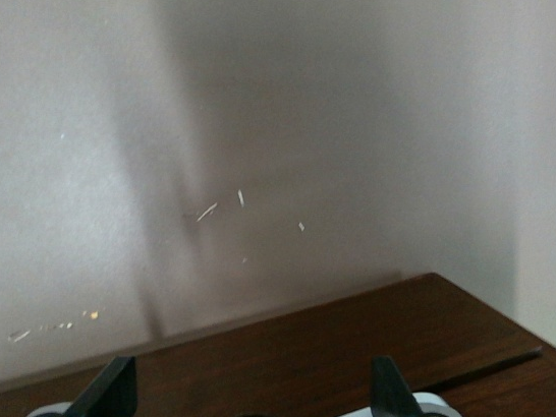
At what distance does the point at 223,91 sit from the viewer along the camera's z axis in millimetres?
247

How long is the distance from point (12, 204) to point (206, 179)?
115 mm

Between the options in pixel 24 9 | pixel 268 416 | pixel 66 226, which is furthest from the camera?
pixel 66 226

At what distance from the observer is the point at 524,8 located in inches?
11.10

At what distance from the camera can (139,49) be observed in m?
0.230

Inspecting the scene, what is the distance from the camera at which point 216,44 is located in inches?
9.44

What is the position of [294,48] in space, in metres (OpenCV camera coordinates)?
(0.011, -0.101, 0.251)

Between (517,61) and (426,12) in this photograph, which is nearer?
(426,12)

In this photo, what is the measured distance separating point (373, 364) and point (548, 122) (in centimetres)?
27.3

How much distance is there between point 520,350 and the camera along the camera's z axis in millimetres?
214

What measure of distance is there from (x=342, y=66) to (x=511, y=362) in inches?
7.93

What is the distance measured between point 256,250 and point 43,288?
13.8 centimetres

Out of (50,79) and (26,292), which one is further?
(26,292)

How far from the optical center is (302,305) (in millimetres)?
293

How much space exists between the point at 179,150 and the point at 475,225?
23.4 cm

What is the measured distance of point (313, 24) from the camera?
250 mm

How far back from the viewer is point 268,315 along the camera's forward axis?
0.945 feet

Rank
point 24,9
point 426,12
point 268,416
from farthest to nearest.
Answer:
point 426,12, point 24,9, point 268,416

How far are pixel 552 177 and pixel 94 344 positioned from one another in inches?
14.62

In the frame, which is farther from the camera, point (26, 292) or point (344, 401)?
point (26, 292)

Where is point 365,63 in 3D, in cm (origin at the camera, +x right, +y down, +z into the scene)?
(5.8, -9.6, 26.4)

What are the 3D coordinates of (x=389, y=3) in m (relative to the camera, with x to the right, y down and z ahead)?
(0.073, -0.134, 0.259)

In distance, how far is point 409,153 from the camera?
28.6cm
